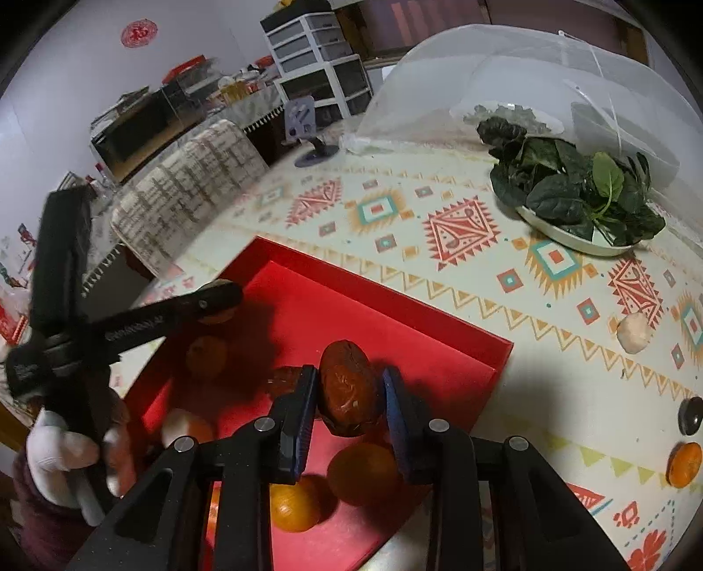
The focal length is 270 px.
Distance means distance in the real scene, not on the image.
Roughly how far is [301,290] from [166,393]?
16.8 centimetres

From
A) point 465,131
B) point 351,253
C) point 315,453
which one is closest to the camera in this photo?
point 315,453

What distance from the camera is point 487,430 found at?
126mm

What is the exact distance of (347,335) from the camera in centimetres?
18.9

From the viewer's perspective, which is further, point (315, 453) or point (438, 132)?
point (438, 132)

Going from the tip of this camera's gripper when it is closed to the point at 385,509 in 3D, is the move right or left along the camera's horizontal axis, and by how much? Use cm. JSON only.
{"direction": "right", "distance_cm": 2.0}

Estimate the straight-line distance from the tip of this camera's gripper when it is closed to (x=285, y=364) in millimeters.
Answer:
77

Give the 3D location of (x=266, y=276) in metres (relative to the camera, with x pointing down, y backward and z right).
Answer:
(-0.025, -0.253, -0.079)

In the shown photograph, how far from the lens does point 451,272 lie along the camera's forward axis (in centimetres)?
19.7

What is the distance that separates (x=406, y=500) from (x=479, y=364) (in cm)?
9.1

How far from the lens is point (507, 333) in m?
0.155

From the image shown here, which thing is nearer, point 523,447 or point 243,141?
point 523,447

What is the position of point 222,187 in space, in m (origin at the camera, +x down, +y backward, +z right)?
(-0.282, -0.565, -0.303)

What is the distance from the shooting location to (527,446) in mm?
61

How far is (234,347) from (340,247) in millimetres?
133

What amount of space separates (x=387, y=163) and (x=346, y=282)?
0.228 meters

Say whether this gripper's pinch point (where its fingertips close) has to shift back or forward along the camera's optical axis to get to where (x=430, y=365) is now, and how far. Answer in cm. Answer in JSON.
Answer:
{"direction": "forward", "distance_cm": 3.0}

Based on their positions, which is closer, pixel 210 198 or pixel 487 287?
pixel 487 287

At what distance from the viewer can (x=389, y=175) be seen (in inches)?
12.01

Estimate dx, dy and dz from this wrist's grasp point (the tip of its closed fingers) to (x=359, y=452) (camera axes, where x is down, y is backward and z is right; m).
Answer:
(0.036, 0.012, 0.005)

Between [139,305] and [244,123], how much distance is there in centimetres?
119.6

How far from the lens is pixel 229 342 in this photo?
0.218m

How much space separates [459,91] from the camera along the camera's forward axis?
0.275 m

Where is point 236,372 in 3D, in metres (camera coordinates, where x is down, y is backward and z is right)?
(0.055, -0.198, -0.088)

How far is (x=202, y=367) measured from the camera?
0.182 meters

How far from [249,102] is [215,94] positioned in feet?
0.725

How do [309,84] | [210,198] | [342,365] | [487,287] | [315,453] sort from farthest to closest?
[309,84], [210,198], [487,287], [315,453], [342,365]
